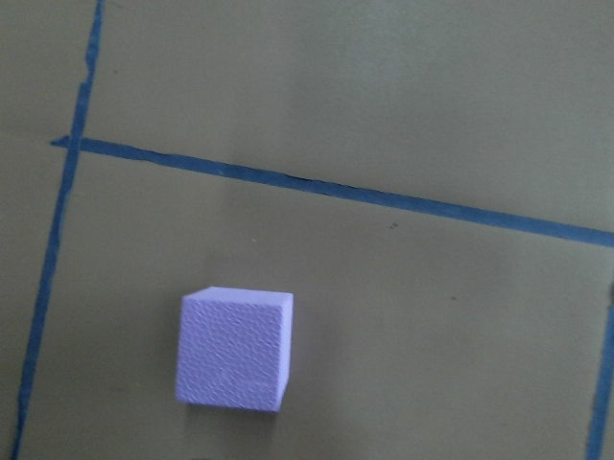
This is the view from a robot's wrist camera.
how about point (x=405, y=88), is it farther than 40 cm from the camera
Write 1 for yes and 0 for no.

0

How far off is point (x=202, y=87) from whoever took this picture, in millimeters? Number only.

327

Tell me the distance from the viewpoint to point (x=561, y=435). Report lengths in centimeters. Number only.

30.4

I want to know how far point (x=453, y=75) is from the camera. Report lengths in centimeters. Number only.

31.7

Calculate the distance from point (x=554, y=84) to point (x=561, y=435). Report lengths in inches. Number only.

9.6

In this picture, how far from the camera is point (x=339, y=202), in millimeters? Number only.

318

